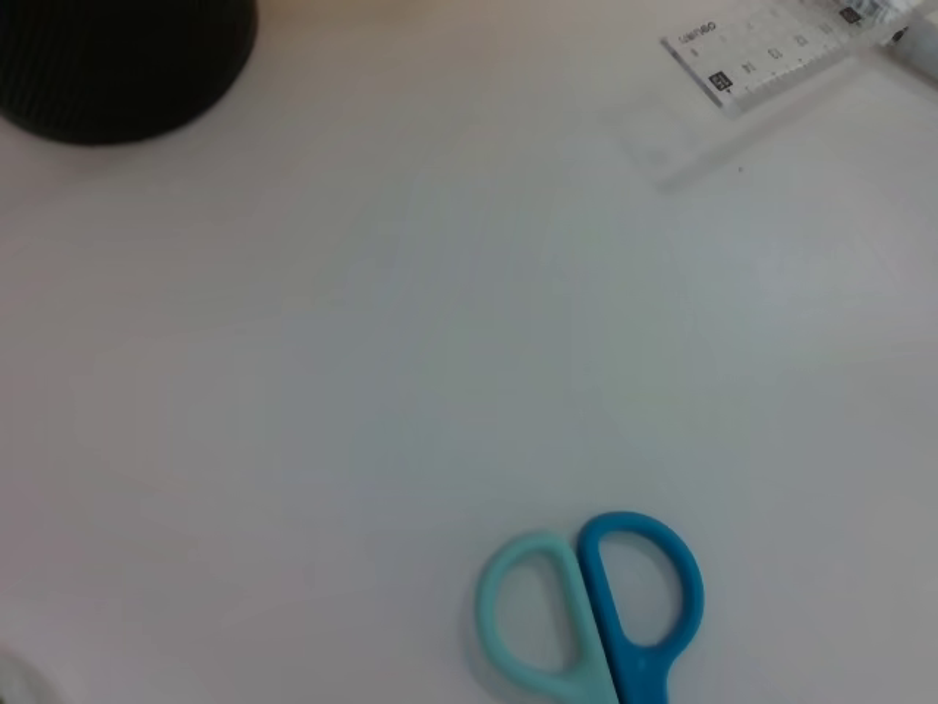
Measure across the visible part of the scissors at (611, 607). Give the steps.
True size ≈ 5.2 cm
Opposite edges: (475, 607), (702, 607)
Size in pixels = 702 - 475 = 227 px
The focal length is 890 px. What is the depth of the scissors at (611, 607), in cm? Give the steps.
Depth = focal length · true size / size in pixels = 890 · 5.2 / 227 = 20.4 cm
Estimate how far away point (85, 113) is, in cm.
22.3
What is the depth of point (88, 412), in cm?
21.3
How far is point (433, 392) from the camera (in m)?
0.220
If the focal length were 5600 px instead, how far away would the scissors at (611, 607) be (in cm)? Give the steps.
Depth = focal length · true size / size in pixels = 5600 · 5.2 / 227 = 128.3 cm
